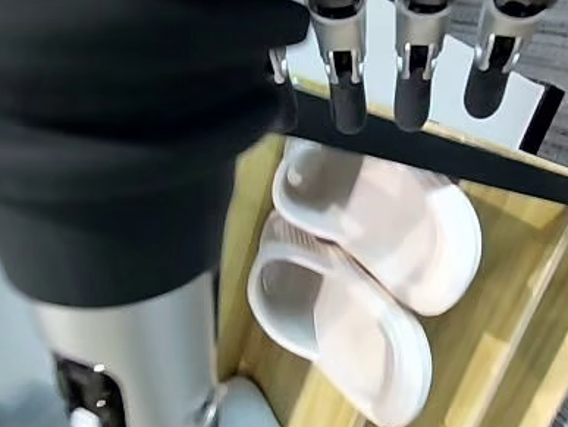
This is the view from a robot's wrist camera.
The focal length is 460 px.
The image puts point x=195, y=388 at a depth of 7 centimetres.
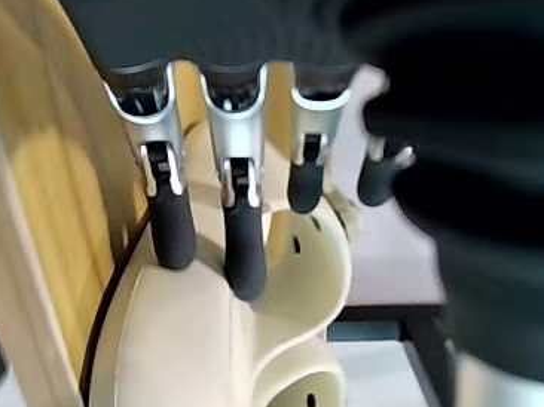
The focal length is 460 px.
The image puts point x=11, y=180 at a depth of 9 centimetres.
